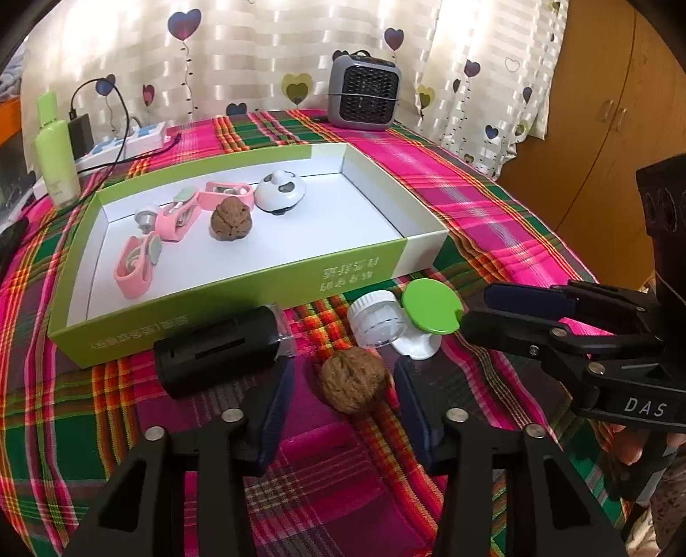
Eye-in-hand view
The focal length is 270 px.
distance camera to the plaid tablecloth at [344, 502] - 8.5 cm.
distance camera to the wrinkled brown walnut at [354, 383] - 10.4 cm.
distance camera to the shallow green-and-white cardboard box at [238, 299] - 12.1 cm.
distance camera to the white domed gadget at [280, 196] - 19.7 cm.
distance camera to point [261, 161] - 21.8 cm.
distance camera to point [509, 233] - 25.3 cm.
